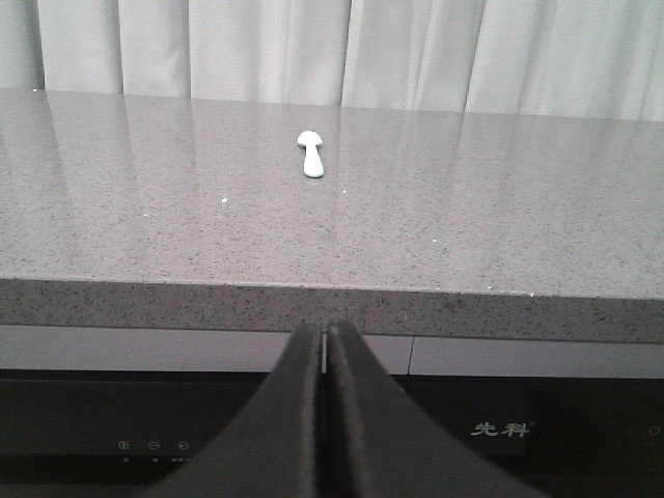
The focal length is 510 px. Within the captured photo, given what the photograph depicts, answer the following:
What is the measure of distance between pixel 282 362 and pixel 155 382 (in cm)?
35.0

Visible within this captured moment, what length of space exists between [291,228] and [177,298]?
0.124 metres

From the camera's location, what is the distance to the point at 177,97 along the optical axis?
945 millimetres

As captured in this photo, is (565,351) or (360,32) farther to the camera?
(360,32)

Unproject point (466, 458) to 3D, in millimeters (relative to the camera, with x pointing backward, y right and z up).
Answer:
(-70, 19, -30)

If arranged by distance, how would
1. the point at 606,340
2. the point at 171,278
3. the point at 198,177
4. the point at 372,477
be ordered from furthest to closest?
the point at 198,177 → the point at 606,340 → the point at 171,278 → the point at 372,477

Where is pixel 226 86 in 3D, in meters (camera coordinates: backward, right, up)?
(-0.943, -0.168, 0.258)

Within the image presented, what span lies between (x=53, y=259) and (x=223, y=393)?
0.165m

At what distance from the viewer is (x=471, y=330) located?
0.387m

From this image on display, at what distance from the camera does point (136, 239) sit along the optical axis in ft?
1.380

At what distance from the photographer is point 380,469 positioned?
6.6 cm

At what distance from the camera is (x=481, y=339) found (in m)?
0.399

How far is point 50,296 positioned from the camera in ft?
1.200

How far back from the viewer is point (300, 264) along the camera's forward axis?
1.297 ft

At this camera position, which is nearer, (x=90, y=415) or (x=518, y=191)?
(x=90, y=415)

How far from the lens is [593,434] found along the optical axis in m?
0.453

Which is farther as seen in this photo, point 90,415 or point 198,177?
point 198,177

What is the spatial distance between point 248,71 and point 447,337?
0.693 m

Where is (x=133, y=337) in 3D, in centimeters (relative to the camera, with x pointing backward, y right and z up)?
(-39.0, -13.9, -8.1)

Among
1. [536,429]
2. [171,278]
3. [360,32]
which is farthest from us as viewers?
[360,32]

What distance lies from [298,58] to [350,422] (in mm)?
904

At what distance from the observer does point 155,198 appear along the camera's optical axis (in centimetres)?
49.9

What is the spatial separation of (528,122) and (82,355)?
30.93 inches
